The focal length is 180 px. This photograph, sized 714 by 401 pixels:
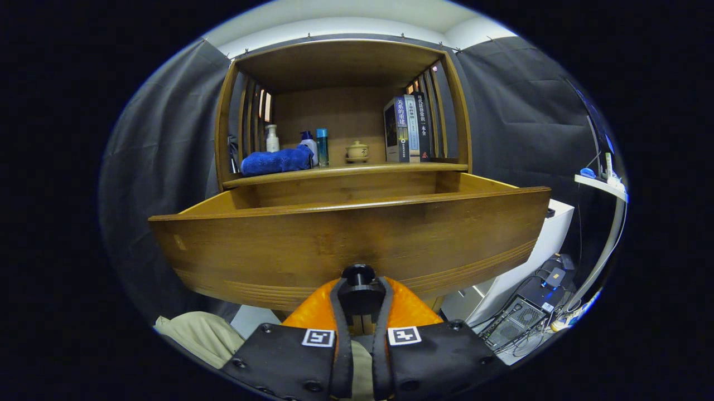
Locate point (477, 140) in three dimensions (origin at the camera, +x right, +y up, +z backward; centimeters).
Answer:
(71.9, 49.3, -90.9)

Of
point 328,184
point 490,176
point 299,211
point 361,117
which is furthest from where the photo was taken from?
point 490,176

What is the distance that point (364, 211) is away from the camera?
0.135m

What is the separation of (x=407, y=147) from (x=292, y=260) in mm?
497

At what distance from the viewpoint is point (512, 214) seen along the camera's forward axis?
154 mm

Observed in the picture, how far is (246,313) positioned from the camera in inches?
19.65

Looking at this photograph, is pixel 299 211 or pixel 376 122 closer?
pixel 299 211

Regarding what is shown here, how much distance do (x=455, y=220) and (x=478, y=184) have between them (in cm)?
22.3

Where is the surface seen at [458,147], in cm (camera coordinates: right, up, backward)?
(22.9, 16.6, -37.1)

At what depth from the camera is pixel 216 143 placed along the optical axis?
0.276 metres

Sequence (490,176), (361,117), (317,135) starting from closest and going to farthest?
1. (317,135)
2. (361,117)
3. (490,176)

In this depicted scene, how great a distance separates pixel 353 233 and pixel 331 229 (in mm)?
17

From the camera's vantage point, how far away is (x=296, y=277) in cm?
14.9

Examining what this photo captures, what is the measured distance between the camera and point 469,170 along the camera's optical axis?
360 mm

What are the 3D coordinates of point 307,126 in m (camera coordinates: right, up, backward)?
(-0.215, 0.367, -0.621)

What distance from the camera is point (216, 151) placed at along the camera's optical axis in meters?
0.281

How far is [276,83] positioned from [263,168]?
0.421 meters

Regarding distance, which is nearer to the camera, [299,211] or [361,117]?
[299,211]

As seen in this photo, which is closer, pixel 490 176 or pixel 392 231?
pixel 392 231

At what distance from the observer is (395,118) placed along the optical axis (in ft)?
1.634

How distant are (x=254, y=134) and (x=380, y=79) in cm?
50.4

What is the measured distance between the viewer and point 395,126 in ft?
1.701

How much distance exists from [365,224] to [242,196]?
372mm
